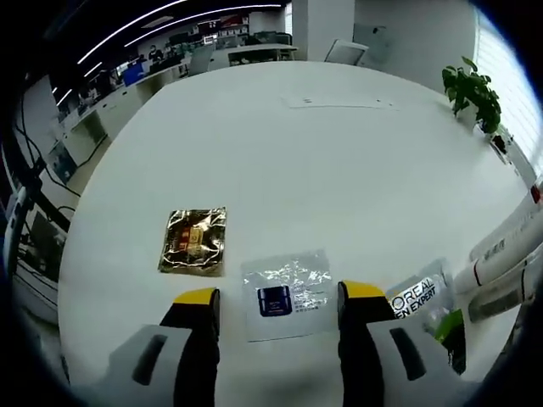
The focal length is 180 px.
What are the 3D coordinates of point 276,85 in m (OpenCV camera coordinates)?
(0.001, -0.299, 0.387)

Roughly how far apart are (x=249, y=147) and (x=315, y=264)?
164 mm

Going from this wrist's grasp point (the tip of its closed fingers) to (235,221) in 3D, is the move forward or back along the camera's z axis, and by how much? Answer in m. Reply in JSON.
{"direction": "forward", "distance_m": 0.035}

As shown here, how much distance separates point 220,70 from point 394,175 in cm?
78.1

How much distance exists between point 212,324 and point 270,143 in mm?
210

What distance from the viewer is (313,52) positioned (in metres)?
1.832

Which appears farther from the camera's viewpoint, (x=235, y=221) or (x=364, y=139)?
(x=364, y=139)

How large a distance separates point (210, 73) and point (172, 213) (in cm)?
72.4

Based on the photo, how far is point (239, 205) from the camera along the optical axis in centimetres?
17.0

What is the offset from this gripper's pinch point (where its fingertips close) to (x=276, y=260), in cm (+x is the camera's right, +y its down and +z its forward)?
(0.3, -0.5, 1.3)

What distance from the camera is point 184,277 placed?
128 millimetres

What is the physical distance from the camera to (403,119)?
11.39 inches

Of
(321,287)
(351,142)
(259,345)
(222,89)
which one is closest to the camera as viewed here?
(259,345)

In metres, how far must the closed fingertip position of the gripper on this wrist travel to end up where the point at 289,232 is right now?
0.039

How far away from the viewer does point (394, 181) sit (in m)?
0.181

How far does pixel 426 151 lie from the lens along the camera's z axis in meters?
0.223

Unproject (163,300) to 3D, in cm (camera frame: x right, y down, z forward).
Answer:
(-9.6, 8.3, 11.4)

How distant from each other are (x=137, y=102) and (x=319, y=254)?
2498mm

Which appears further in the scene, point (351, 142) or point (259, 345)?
point (351, 142)

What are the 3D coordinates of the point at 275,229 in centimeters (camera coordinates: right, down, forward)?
(0.0, 2.3, 15.4)

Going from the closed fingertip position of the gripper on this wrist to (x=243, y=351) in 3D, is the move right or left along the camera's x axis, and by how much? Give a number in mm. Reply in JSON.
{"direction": "left", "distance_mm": 21}

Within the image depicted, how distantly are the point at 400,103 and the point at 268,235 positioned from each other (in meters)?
0.510

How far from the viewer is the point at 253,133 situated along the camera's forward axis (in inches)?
9.63

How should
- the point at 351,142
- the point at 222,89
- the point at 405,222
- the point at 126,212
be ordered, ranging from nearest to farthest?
the point at 405,222
the point at 126,212
the point at 351,142
the point at 222,89

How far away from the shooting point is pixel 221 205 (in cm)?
17.1

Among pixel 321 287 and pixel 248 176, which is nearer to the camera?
pixel 321 287

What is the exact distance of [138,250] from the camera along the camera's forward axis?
0.141m
